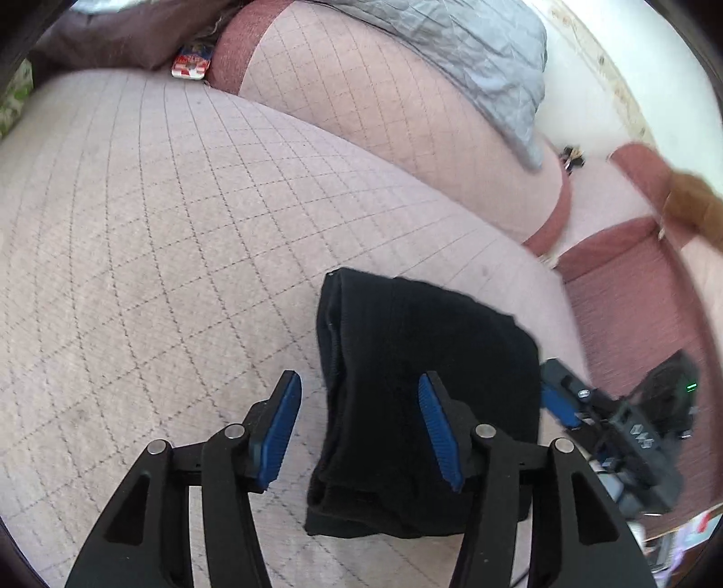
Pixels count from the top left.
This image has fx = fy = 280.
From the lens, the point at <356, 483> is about 10.1 cm away.
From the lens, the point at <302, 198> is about 24.4 cm away.
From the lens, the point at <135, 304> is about 13.0 cm away.
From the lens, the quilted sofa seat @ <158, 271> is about 14.7 cm away.
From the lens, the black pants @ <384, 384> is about 12.5 cm away.
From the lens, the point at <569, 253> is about 52.6 cm away.
